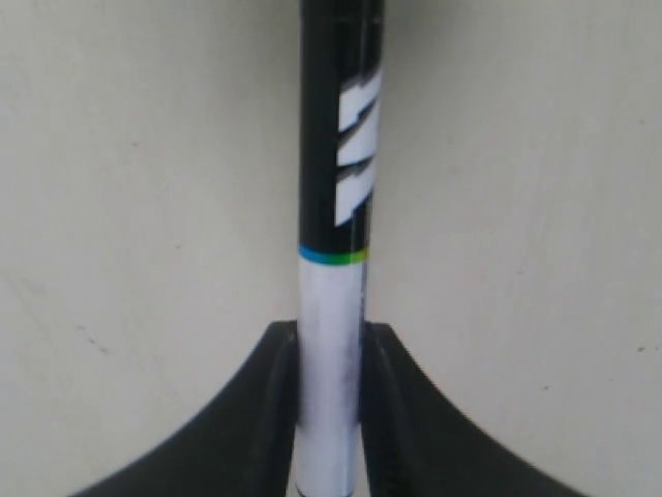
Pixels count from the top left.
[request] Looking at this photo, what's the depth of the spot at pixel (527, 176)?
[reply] 14.6 centimeters
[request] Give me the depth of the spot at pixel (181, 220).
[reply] 14.4 centimeters
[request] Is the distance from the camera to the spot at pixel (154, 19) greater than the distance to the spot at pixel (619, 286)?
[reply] no
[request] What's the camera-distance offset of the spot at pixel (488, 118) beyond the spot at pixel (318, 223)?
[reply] 4.6 centimeters
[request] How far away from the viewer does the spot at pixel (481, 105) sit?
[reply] 13.6 centimeters
